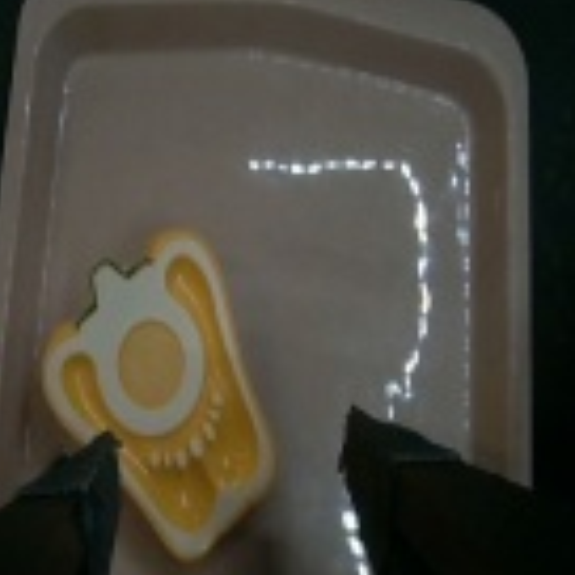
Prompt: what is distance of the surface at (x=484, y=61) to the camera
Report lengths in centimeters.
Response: roughly 22.3 cm

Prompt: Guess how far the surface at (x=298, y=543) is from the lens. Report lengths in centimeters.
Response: roughly 19.1 cm

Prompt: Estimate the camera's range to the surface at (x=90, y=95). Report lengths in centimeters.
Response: roughly 21.0 cm

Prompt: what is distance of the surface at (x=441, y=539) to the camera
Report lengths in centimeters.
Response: roughly 10.3 cm

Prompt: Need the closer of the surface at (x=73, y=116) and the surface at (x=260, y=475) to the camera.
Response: the surface at (x=260, y=475)

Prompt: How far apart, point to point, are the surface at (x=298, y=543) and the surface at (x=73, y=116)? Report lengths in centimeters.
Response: roughly 12.1 cm

